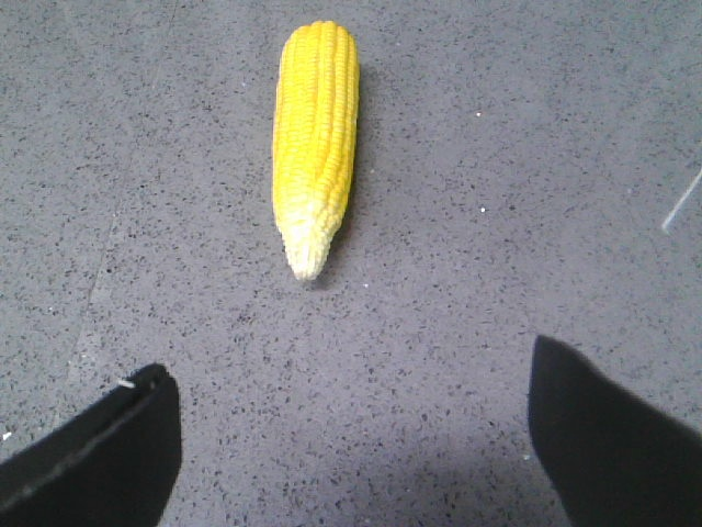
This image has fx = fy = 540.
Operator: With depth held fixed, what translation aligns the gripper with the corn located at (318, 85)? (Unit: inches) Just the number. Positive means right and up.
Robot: -0.9, 2.0
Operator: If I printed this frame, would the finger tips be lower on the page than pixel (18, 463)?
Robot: no
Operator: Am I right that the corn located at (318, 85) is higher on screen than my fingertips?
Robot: yes
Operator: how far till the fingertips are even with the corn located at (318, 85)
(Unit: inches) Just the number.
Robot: 9.3
